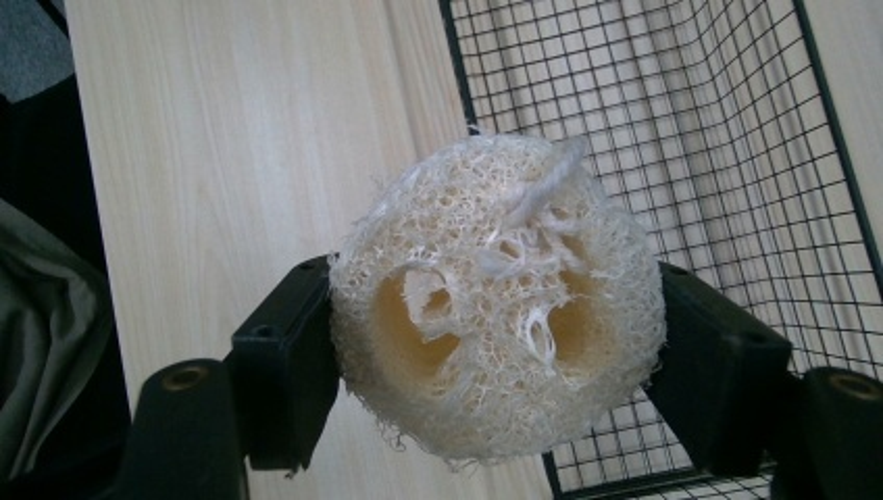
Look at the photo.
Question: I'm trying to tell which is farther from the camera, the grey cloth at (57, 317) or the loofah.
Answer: grey cloth

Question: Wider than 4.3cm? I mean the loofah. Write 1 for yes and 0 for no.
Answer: 1

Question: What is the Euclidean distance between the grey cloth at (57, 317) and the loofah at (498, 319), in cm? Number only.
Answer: 44.7

